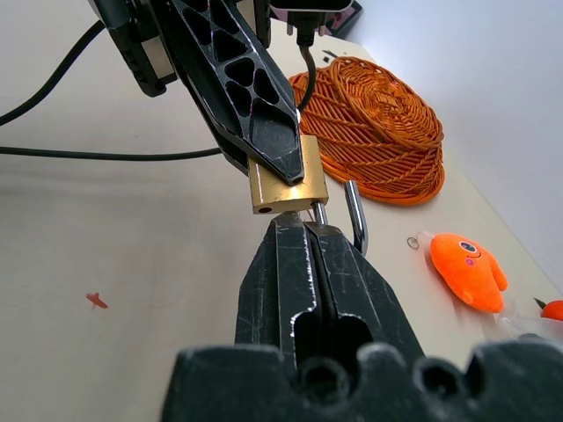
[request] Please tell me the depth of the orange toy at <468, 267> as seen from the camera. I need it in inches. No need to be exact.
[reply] 15 in.
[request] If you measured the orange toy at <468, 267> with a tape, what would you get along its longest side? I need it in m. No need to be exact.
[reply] 0.10 m.
